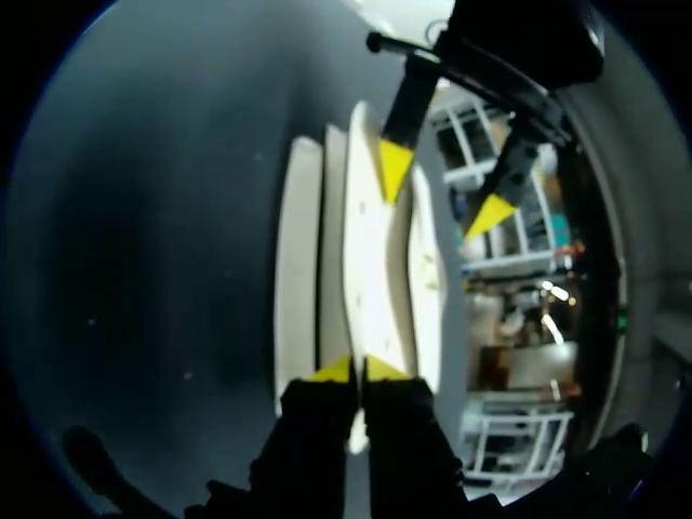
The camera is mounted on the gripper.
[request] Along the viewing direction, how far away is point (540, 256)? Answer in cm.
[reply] 189.0
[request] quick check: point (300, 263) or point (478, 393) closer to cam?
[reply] point (300, 263)
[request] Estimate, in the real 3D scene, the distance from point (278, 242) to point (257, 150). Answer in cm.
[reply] 6.2
